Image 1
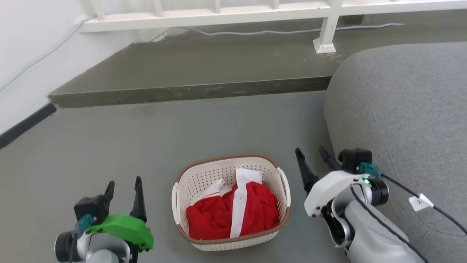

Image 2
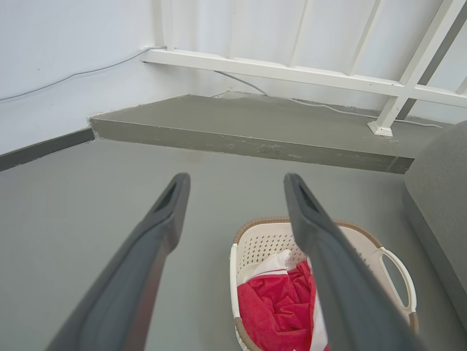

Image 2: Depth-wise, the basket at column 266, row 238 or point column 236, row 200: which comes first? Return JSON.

{"result": "basket at column 266, row 238"}

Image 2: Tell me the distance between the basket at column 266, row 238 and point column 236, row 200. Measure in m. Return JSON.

{"result_m": 0.195}

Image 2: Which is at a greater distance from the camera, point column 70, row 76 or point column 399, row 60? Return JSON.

{"result": "point column 399, row 60"}

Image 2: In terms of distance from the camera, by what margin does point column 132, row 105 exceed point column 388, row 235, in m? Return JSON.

{"result_m": 0.166}

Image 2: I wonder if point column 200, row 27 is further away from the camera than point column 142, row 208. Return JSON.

{"result": true}

